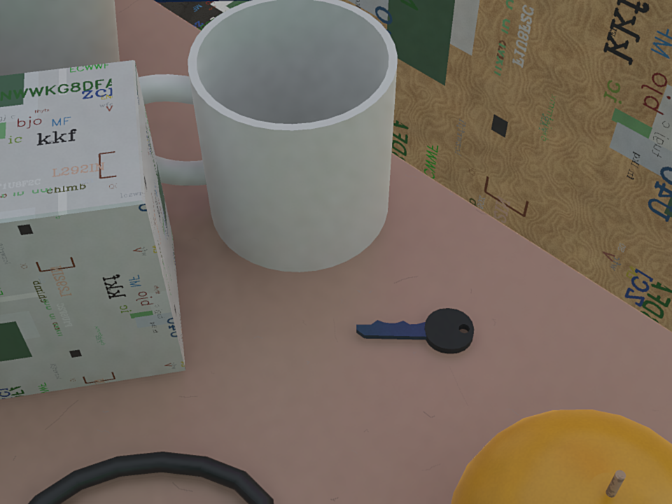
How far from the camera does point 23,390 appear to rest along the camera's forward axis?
1.071 ft

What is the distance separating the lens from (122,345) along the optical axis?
31.6 centimetres

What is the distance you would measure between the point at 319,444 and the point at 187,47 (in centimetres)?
22.1

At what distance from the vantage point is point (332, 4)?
1.139 ft

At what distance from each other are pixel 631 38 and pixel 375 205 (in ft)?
1.35

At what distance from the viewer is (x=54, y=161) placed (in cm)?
27.4

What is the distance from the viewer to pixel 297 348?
0.34 m

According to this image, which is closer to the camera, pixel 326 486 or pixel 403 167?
pixel 326 486

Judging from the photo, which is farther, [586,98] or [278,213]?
[586,98]

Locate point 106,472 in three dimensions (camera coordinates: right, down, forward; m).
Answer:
(-0.075, 0.072, 0.305)

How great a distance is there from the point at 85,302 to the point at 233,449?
0.233 feet

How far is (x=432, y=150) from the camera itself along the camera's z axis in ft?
3.07

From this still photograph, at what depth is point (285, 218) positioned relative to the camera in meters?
0.34

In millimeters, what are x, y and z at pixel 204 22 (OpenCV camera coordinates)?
(-278, -483, 1960)

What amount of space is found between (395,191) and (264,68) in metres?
0.07

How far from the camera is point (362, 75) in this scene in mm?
363
